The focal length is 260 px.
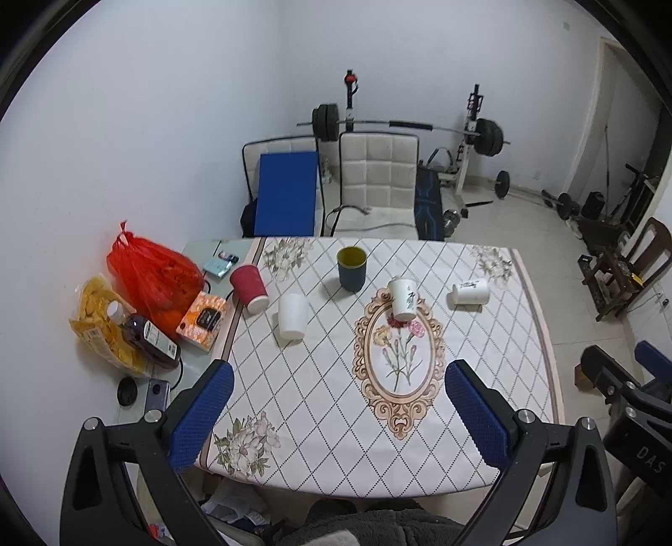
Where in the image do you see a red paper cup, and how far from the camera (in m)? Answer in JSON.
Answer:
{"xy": [249, 288], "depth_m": 0.605}

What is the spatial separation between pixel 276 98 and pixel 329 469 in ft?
6.44

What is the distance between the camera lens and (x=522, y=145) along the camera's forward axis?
5.725 feet

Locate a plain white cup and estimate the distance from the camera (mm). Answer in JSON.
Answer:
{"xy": [292, 316], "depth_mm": 560}

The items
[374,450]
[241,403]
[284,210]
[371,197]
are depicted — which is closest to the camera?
[374,450]

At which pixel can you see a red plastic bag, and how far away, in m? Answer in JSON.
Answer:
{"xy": [153, 277], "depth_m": 0.529}

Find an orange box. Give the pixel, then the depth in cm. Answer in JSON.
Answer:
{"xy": [204, 321], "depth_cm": 56.6}

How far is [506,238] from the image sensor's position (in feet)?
5.83

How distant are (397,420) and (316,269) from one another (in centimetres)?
44.1

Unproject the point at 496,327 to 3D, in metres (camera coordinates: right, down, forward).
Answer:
(0.408, 0.108, 0.568)

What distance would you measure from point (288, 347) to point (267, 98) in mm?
1520

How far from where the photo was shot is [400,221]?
1.28 metres

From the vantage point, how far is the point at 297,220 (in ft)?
3.83

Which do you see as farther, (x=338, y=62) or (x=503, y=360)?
(x=338, y=62)

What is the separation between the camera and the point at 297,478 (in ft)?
1.30

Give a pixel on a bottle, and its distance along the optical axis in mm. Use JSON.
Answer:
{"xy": [147, 336], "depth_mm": 445}

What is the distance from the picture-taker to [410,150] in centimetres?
109.5

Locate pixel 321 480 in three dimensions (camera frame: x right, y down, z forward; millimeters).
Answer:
(-30, 376, 394)

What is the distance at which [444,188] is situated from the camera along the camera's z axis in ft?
7.25

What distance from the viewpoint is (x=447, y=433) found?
1.420 ft

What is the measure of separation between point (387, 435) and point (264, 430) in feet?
0.82

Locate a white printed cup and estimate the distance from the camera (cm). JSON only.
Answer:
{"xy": [403, 299], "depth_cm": 57.1}

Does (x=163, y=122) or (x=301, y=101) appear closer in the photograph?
(x=163, y=122)
